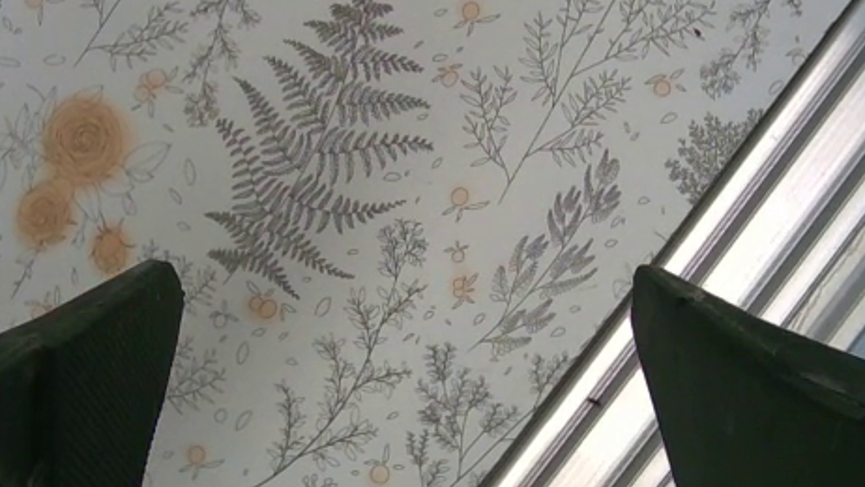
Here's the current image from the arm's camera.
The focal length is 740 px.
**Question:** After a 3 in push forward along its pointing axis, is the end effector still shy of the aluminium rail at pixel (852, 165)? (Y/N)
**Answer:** Y.

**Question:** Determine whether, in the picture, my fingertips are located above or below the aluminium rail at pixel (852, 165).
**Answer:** Below.

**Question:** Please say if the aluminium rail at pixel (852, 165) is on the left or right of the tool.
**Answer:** Right.

